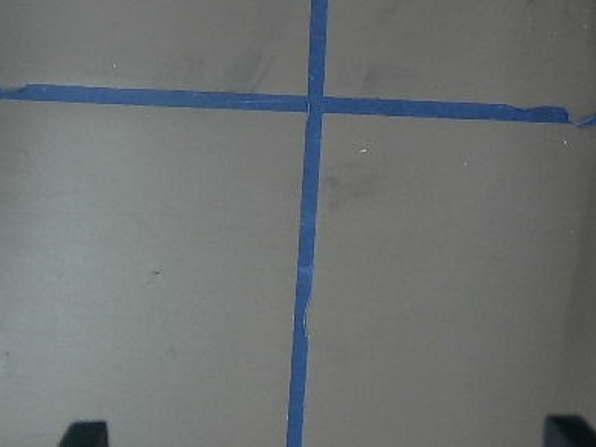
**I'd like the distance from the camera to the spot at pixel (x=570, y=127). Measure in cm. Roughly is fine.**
Roughly 43 centimeters

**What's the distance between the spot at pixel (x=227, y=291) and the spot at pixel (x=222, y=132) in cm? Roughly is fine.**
Roughly 10 centimeters

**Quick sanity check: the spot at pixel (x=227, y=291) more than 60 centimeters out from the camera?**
No

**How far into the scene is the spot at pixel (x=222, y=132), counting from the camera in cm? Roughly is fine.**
Roughly 43 centimeters

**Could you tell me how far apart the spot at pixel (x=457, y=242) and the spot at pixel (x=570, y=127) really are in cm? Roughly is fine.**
Roughly 10 centimeters

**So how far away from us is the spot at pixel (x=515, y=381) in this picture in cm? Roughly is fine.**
Roughly 47 centimeters

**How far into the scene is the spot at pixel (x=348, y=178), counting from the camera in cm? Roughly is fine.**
Roughly 43 centimeters

